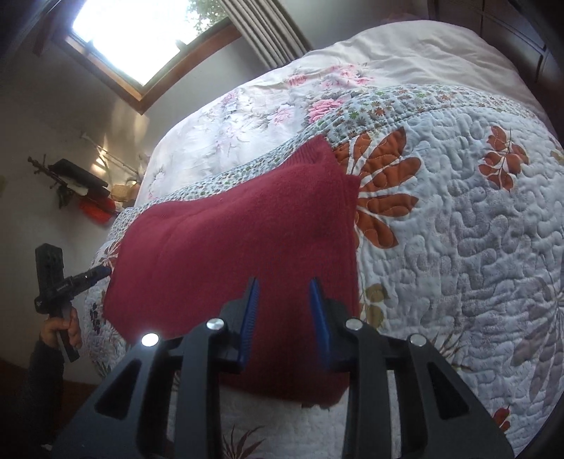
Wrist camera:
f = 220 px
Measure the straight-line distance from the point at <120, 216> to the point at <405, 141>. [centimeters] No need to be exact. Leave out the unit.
89
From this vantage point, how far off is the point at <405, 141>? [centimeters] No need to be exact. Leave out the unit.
21
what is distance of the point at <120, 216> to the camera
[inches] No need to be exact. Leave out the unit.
26
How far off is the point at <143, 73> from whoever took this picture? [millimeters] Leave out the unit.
1344
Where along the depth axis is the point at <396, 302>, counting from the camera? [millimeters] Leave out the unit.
195
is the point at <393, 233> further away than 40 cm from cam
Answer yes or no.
no
